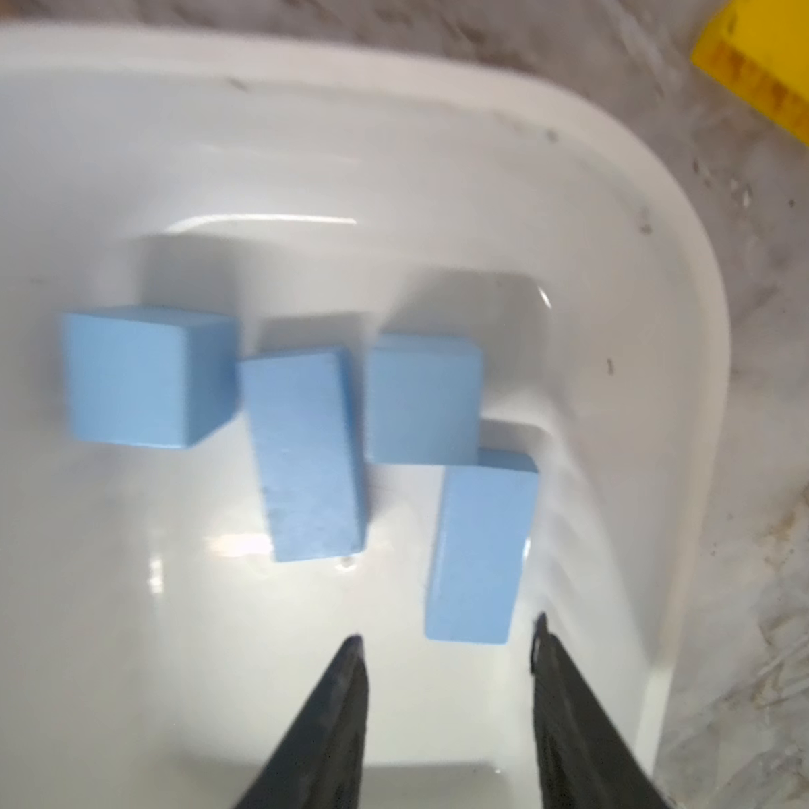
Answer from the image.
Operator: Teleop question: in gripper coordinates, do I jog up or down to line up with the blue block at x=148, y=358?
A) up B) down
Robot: A
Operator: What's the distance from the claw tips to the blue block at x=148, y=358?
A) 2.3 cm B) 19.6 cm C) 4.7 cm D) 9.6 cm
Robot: D
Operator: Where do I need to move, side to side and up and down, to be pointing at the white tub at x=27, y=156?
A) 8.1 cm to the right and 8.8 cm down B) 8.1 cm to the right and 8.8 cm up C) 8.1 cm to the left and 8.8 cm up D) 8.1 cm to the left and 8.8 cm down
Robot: C
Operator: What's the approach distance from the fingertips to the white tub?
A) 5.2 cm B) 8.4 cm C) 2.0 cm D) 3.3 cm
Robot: D
